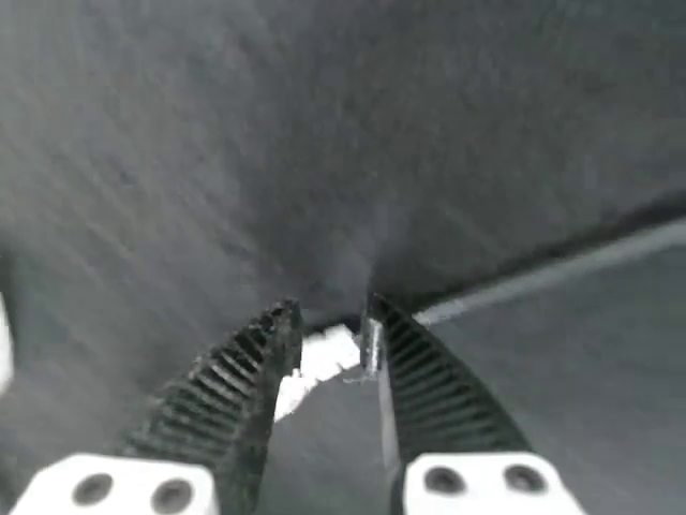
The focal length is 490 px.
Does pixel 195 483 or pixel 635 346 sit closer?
pixel 195 483

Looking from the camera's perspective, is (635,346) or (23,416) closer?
(635,346)

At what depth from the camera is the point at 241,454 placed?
8.5cm

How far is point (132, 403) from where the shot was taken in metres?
0.147

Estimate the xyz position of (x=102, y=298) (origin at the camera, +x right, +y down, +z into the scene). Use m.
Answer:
(-0.062, 0.013, 0.129)

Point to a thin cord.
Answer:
[557, 269]

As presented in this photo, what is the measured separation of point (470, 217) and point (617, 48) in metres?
0.043

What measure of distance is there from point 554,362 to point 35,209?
13.8 cm

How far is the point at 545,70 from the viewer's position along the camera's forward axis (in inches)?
3.81

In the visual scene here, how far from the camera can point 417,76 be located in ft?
0.322

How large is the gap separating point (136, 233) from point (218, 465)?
6.2cm

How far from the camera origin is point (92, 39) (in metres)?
0.097

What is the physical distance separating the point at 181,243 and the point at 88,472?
0.057 meters

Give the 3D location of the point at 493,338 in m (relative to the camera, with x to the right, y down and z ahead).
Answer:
(0.042, 0.023, 0.130)

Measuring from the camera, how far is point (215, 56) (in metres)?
0.098

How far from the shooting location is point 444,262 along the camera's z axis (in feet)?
0.391

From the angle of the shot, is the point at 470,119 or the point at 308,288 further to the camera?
the point at 308,288

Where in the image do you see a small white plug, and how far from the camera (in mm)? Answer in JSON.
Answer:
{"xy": [316, 366], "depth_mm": 129}

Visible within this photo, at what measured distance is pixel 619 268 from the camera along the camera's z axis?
0.118 metres
